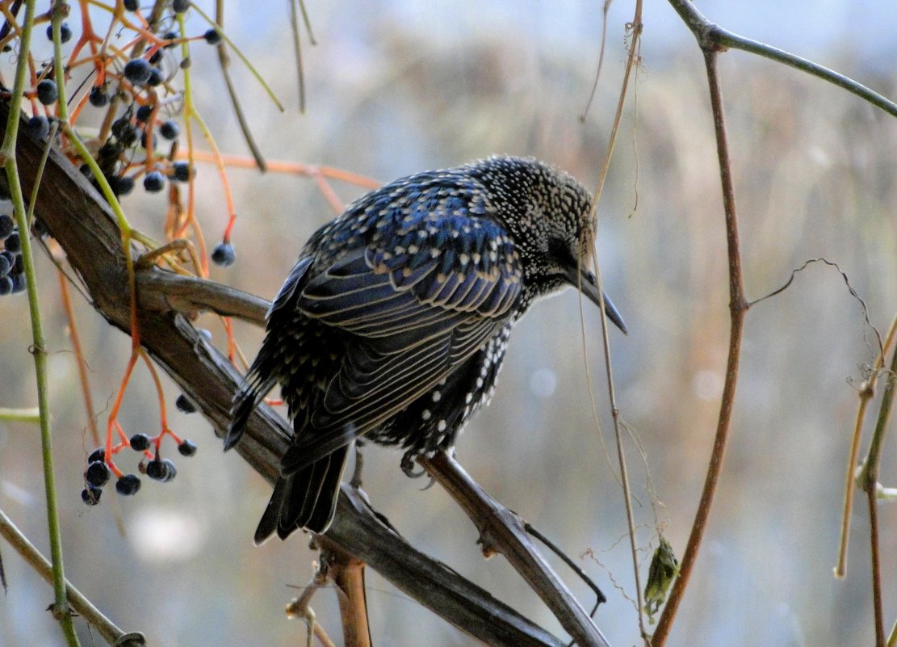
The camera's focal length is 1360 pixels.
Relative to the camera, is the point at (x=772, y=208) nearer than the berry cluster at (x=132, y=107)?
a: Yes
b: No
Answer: b
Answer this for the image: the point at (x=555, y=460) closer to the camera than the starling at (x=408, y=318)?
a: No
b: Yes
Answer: a
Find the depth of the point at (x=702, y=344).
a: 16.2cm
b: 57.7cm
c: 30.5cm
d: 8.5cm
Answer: b
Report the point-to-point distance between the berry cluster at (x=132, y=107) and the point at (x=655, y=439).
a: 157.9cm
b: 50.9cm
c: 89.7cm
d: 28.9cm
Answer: d
